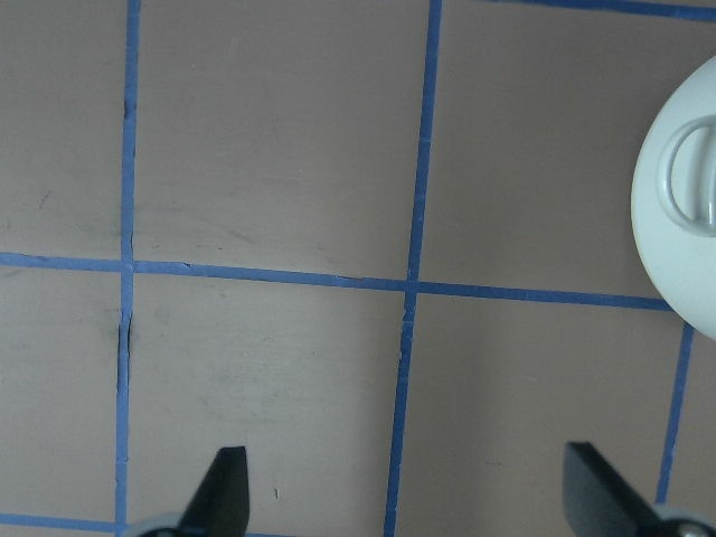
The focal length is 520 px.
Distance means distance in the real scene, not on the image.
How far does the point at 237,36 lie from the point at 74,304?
10.35 inches

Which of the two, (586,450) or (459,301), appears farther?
(459,301)

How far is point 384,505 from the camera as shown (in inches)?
18.19

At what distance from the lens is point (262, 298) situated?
0.44 meters

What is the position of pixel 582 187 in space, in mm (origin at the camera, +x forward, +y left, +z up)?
(429, -182, 67)

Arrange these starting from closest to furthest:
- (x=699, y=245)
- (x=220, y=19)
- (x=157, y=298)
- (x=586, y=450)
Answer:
(x=586, y=450) → (x=699, y=245) → (x=220, y=19) → (x=157, y=298)

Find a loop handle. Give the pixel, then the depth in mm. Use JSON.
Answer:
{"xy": [689, 196], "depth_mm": 320}

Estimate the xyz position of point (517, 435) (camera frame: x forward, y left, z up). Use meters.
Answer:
(0.455, -0.136, -0.148)

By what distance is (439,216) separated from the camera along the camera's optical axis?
1.417 feet

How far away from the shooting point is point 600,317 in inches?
17.41

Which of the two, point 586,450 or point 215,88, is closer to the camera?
point 586,450

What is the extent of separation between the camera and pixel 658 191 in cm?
31.2

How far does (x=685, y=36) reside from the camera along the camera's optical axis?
416mm

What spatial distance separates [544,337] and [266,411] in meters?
0.25

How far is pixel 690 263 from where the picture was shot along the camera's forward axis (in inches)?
13.37

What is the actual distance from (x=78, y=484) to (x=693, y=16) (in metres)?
0.66

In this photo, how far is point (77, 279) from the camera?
0.44m

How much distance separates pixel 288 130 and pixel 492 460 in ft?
1.10
